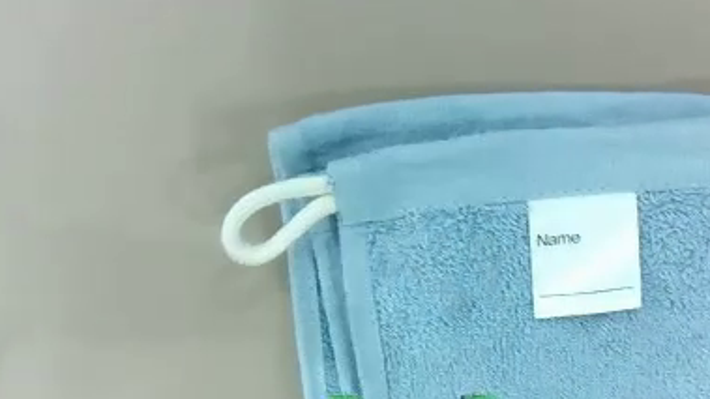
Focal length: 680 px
1. What's the depth of the white label in this frame, in mm?
183 millimetres
2. Tell me the width of the white label in the real world. (Unit: mm)
31 millimetres
